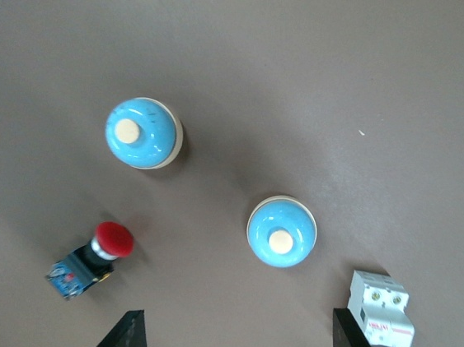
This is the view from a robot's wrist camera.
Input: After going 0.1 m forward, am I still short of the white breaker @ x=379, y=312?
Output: no
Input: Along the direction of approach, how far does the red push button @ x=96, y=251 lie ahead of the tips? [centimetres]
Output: ~12.2 cm
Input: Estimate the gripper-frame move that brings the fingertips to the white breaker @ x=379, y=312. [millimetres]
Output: right: 106 mm, down: 40 mm, forward: 82 mm
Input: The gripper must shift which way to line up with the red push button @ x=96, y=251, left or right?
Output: left
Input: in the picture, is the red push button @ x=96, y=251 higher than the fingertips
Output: yes
